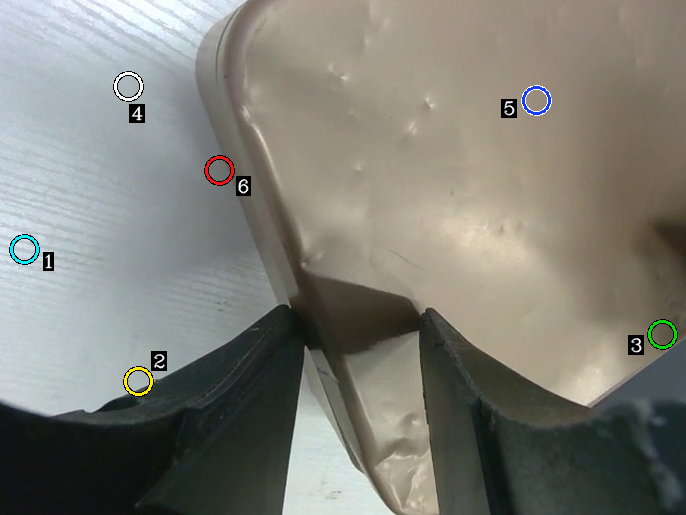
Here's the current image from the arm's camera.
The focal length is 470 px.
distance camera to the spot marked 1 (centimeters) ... 16.5
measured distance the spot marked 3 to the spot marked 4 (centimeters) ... 24.0
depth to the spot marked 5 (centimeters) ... 14.5
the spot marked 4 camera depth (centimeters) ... 16.1
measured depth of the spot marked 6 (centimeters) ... 18.0
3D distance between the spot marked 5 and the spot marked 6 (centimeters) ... 11.5
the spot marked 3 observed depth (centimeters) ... 20.1
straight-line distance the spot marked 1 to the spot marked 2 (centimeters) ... 6.6
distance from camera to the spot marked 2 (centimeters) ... 19.5
